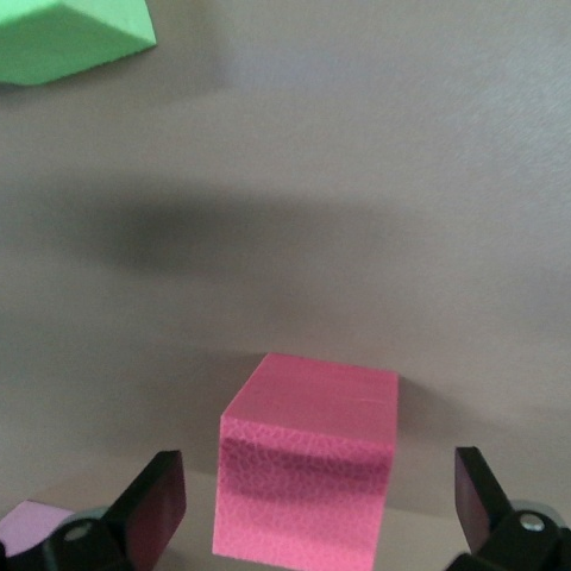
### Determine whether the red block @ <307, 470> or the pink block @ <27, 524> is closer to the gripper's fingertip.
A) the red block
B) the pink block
A

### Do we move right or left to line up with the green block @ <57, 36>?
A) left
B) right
A

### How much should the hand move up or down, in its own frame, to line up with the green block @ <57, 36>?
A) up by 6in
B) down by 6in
A

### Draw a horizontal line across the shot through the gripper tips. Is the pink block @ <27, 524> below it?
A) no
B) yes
B

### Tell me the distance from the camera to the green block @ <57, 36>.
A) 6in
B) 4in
A

